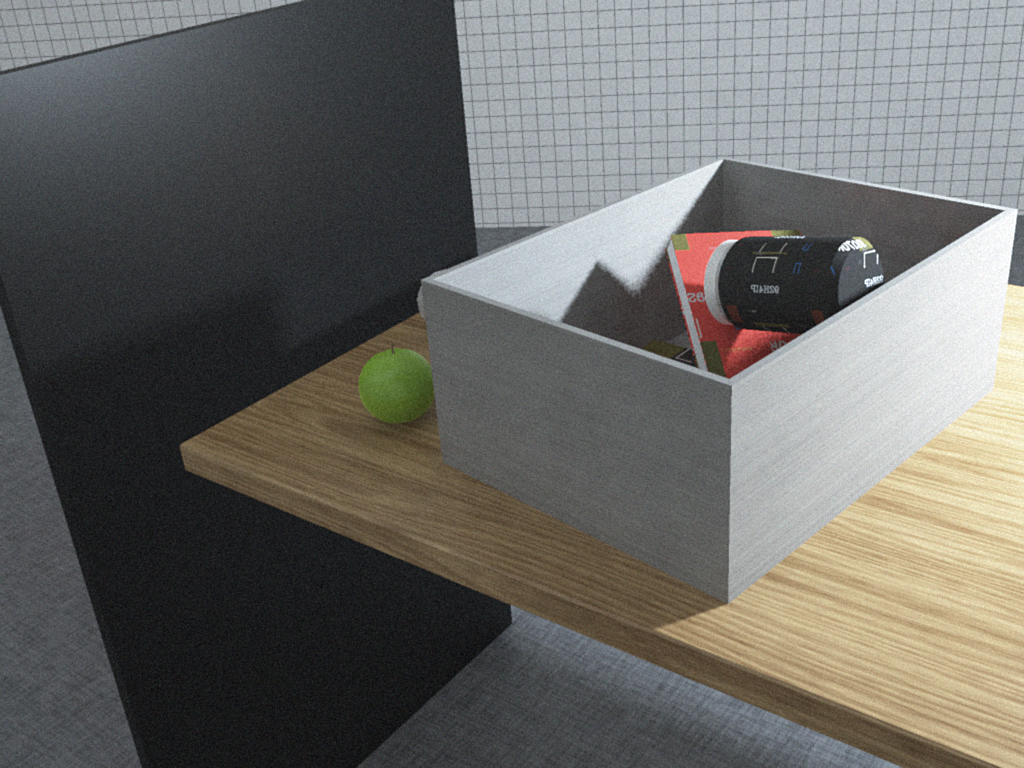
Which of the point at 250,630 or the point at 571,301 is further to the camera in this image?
the point at 250,630

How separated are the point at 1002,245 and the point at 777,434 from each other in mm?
328

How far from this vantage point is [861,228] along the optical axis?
1.045 metres

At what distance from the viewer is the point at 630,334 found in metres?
1.102

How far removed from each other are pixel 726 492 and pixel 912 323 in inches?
9.26

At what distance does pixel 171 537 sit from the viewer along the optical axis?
1339mm

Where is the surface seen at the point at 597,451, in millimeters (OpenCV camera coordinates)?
(62, 49, 818)

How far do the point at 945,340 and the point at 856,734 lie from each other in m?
0.364

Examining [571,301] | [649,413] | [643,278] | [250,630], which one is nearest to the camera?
[649,413]

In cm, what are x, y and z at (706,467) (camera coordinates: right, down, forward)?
(12.8, 5.5, 74.3)

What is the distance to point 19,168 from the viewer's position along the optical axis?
3.562ft

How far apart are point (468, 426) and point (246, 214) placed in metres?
0.536

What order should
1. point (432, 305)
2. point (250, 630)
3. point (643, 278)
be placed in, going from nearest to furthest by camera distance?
point (432, 305), point (643, 278), point (250, 630)

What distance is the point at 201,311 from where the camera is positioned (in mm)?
1300

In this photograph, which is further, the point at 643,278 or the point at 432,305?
the point at 643,278

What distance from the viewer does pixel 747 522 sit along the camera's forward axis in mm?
764

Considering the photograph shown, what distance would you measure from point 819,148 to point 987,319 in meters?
2.831

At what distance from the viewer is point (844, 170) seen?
3660mm

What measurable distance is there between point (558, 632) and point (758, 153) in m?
2.190

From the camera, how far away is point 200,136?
1.245 meters

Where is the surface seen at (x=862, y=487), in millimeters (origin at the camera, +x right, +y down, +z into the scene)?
(274, 81, 879)

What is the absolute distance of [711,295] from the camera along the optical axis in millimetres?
936
